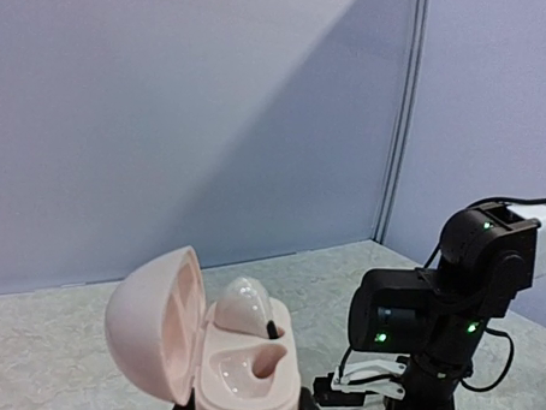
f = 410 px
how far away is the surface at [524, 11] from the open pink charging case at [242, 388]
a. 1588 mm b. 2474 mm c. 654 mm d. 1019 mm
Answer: d. 1019 mm
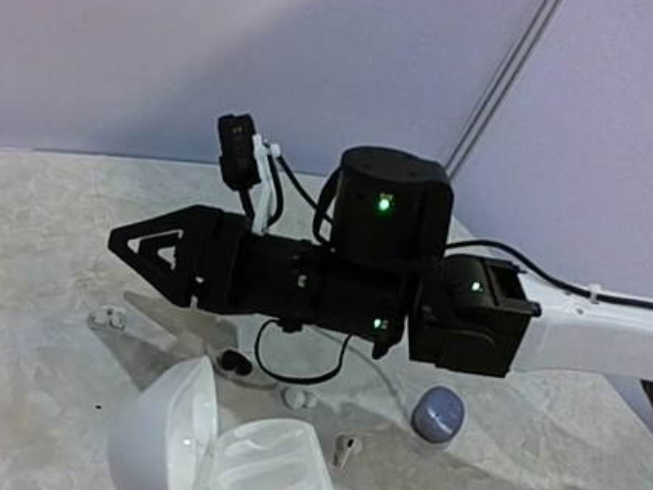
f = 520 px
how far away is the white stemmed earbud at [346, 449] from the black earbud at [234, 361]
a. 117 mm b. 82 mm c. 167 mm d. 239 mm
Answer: a. 117 mm
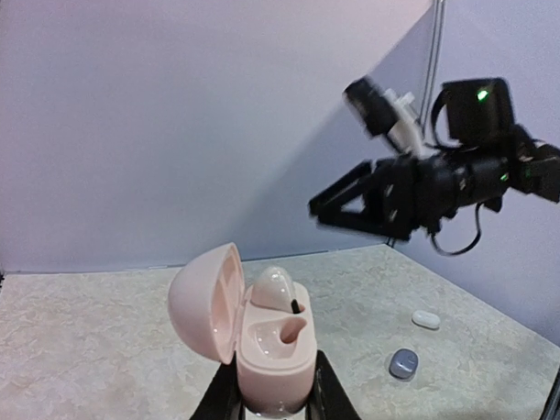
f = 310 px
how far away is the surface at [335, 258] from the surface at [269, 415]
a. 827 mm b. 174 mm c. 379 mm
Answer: a. 827 mm
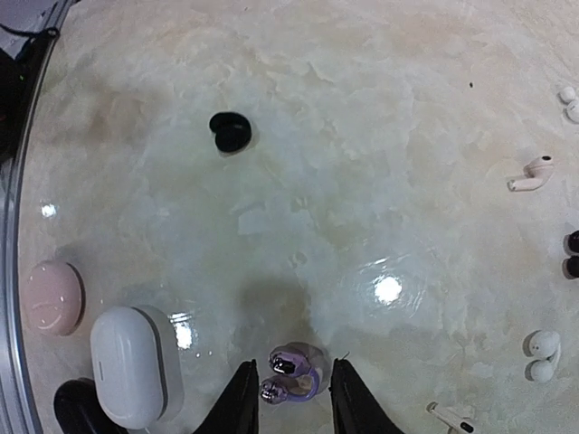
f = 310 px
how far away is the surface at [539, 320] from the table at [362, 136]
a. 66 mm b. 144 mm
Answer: b. 144 mm
